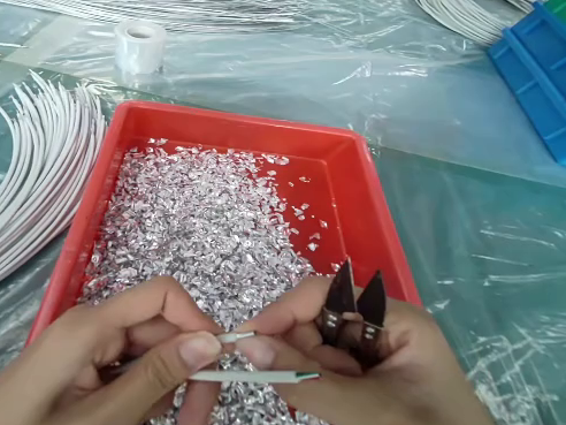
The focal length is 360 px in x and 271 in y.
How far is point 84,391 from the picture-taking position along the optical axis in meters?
0.147

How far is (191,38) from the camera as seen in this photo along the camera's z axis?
0.447 metres

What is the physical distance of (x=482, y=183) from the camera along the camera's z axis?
49.3 cm

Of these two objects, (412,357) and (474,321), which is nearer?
(412,357)

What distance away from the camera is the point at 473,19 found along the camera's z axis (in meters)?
0.676

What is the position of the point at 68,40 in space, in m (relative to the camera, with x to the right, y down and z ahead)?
(-0.270, -0.285, 0.367)

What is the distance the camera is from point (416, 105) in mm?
539

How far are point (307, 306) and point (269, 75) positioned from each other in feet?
1.349

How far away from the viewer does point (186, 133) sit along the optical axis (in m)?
0.349

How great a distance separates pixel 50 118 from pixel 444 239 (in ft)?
1.407

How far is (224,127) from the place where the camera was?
13.73 inches

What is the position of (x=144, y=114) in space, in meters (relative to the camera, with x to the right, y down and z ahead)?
(-0.128, -0.119, 0.308)

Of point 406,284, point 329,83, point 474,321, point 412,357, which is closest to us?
point 412,357

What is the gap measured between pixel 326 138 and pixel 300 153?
0.042 metres

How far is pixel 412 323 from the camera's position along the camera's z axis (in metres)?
0.175

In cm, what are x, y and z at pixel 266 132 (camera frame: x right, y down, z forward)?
(-1.4, -10.7, 36.1)

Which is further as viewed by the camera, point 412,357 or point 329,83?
point 329,83

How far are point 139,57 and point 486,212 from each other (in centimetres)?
46.3

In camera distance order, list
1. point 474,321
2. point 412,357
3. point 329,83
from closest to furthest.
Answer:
point 412,357
point 474,321
point 329,83

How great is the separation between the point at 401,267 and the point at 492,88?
0.512 meters

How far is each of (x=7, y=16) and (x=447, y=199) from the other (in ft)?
2.083

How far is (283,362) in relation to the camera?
0.155 metres
